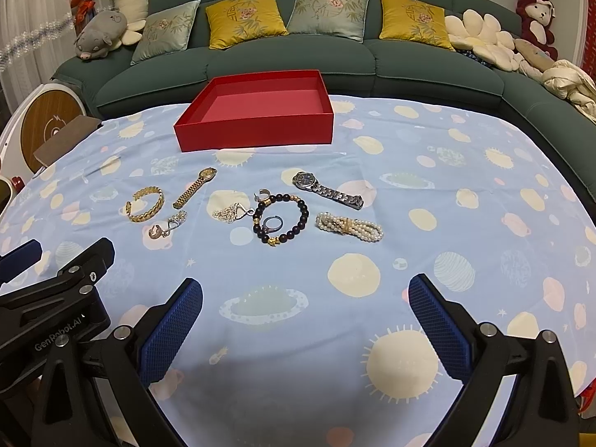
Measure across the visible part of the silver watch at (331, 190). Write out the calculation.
Real size ≈ 8.9 cm
Edge pixels: (293, 177), (363, 201)
Size in pixels = √((363 - 293)² + (201 - 177)²) = 74 px
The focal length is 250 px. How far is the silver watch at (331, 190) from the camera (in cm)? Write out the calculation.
Distance from the camera = focal length × real size / size in pixels = 250 × 8.9 / 74 = 30.1 cm
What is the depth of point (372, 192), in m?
0.293
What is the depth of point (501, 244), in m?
0.230
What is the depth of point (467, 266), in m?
0.216
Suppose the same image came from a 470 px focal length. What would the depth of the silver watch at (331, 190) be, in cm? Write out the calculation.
Distance from the camera = focal length × real size / size in pixels = 470 × 8.9 / 74 = 56.5 cm
